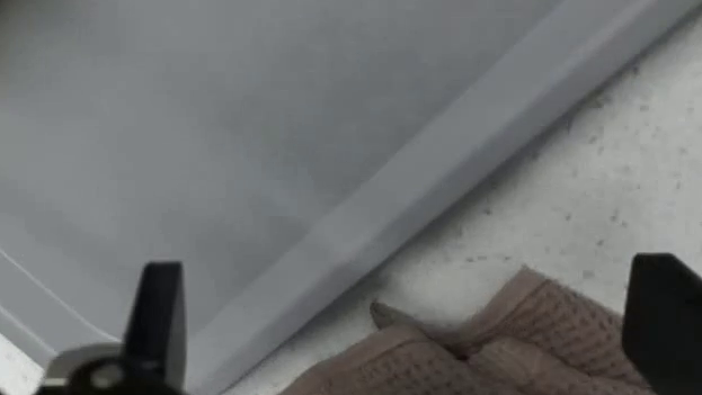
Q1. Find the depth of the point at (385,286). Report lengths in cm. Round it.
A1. 29 centimetres

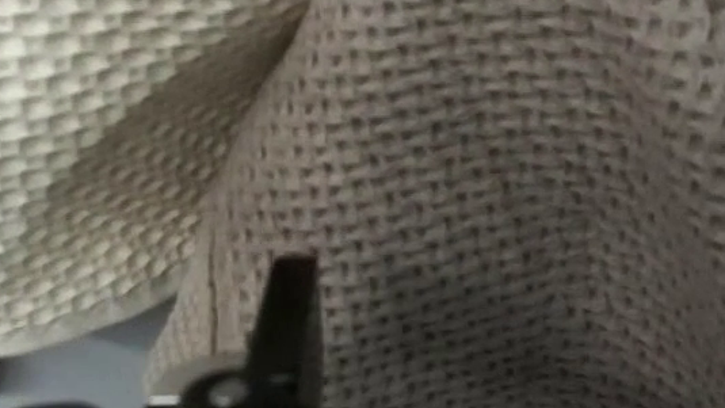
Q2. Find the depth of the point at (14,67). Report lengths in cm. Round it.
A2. 16 centimetres

